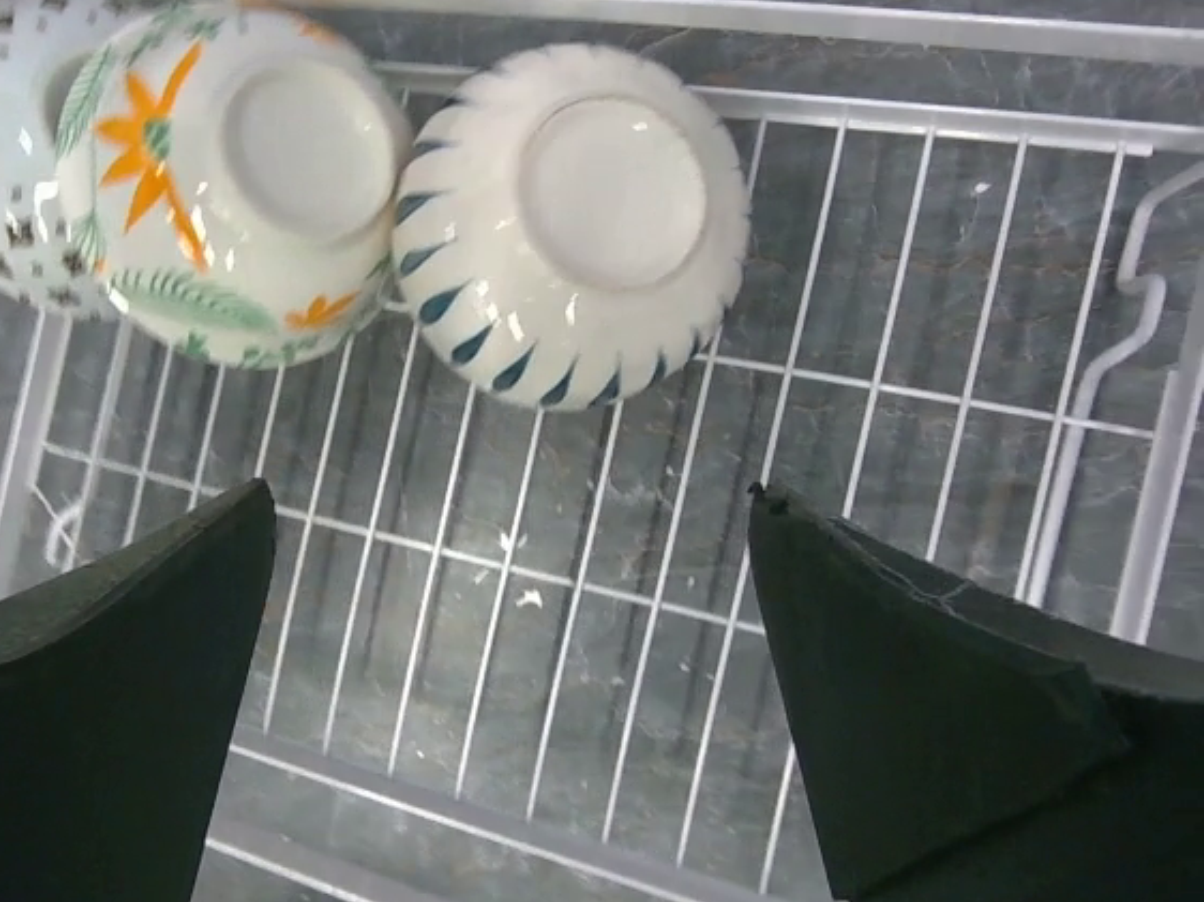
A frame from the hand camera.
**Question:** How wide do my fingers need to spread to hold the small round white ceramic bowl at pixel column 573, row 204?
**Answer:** That'd be about 10.1 cm.

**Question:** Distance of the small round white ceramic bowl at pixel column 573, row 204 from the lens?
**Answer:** Approximately 22.1 cm.

